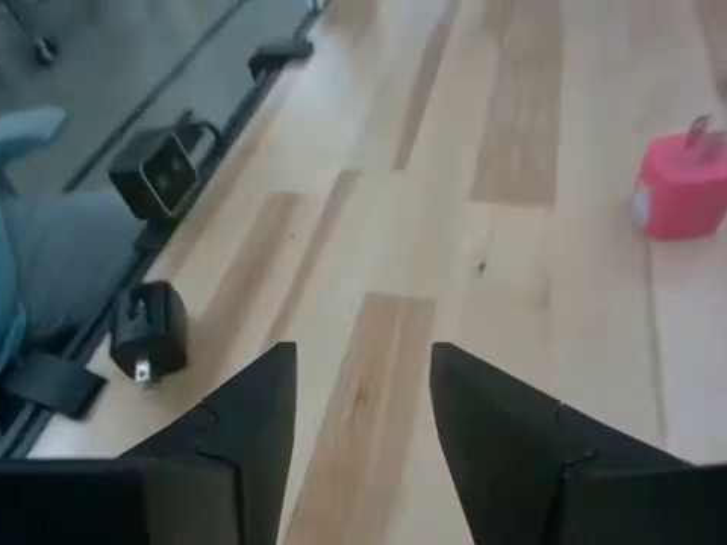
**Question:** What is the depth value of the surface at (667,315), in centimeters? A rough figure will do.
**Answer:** The surface at (667,315) sits about 23 centimeters away.

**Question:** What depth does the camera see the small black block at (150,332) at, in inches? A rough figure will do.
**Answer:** Maybe 9 inches.

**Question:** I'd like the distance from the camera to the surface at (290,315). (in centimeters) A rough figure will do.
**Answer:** Roughly 26 centimeters.

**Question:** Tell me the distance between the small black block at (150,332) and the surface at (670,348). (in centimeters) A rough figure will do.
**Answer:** I'd say 23 centimeters.

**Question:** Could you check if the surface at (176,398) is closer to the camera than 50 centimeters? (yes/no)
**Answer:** yes

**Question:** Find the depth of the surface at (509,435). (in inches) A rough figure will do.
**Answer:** Close to 3 inches.

